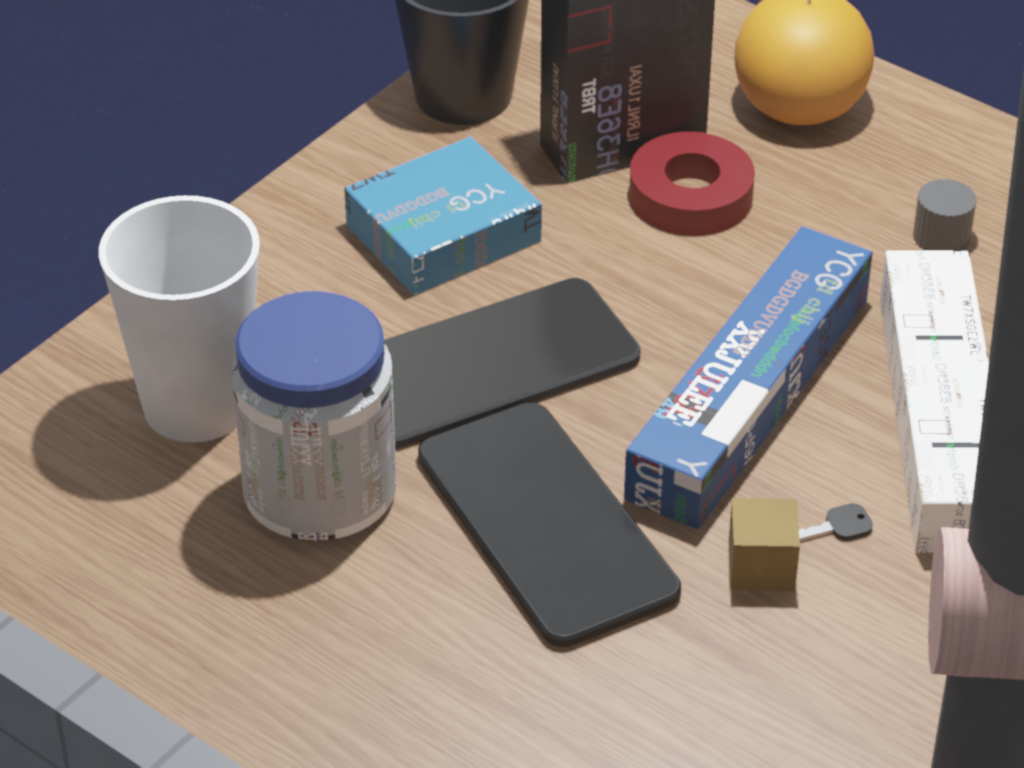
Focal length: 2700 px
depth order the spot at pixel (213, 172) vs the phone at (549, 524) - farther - the spot at pixel (213, 172)
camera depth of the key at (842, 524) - 1.36 m
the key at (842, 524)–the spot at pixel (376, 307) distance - 0.29 m
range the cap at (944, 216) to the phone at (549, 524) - 0.31 m
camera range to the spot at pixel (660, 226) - 1.53 m
